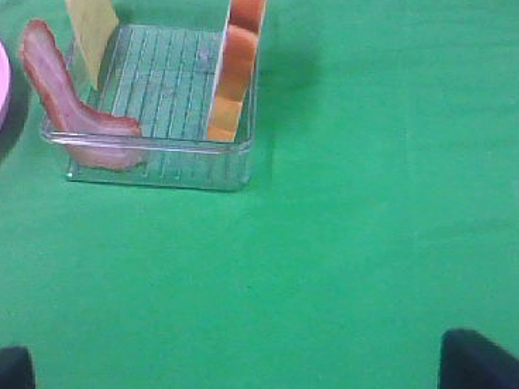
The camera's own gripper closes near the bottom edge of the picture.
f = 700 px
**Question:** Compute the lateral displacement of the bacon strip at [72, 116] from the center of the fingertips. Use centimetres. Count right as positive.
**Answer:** -9.2

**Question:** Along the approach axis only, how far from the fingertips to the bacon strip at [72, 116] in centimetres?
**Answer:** 34.6

